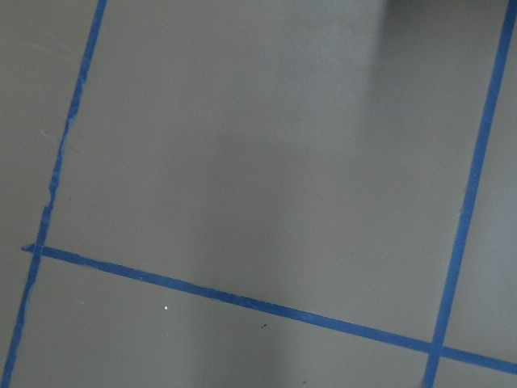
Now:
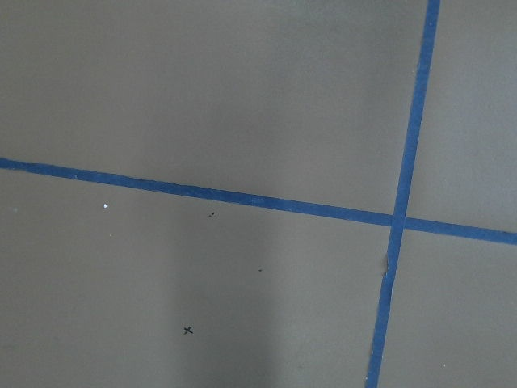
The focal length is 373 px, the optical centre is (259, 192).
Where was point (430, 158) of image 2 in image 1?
[468, 294]
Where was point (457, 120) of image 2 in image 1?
[494, 262]
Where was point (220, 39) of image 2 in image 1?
[285, 169]
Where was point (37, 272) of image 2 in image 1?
[96, 363]
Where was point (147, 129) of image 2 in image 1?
[211, 242]
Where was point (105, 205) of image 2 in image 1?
[166, 307]
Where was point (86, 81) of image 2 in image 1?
[160, 193]
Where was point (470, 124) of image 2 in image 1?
[505, 266]
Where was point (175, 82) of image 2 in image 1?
[241, 202]
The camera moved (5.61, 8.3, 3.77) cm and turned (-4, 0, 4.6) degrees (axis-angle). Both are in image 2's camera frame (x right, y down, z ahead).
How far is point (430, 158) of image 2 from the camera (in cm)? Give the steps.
Match in image 1: (468, 294)
Lens distortion: small
With the camera's turn undone = (468, 294) rotated by (4, 0, -4.6) degrees = (471, 250)
Disparity in y = 250 - 158 = 92 px
Pixels from centre = 250 - 192 = 58 px
Depth = (focal length × move down - pixels from centre × move ahead) / disparity = (373 × 8.3 - 58 × 3.77) / 92 = (3095.9 - 218.66) / 92 = 2877.24 / 92 = 31.3 cm
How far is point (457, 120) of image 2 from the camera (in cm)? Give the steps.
Match in image 1: (494, 262)
Lens distortion: small
With the camera's turn undone = (494, 262) rotated by (4, 0, -4.6) degrees = (496, 217)
Disparity in y = 217 - 120 = 97 px
Pixels from centre = 217 - 192 = 25 px
Depth = (focal length × move down - pixels from centre × move ahead) / disparity = (373 × 8.3 - 25 × 3.77) / 97 = (3095.9 - 94.25) / 97 = 3001.65 / 97 = 30.9 cm
